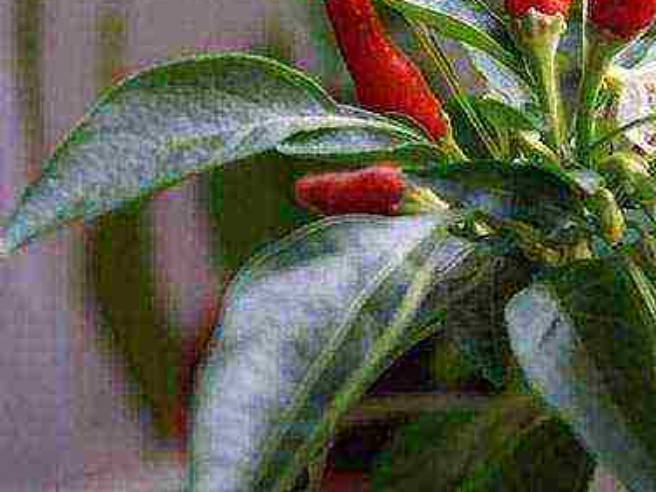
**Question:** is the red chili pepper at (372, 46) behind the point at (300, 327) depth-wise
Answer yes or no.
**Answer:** Yes

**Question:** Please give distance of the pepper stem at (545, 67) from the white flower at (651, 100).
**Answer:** 3.2 centimeters

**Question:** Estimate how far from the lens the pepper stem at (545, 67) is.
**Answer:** 29.7 centimeters

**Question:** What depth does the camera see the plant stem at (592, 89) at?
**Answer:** 30.2 centimeters

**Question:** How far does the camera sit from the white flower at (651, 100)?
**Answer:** 32.4 centimeters

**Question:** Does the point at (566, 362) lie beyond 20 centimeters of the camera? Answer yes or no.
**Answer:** Yes

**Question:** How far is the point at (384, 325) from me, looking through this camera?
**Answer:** 27.5 centimeters

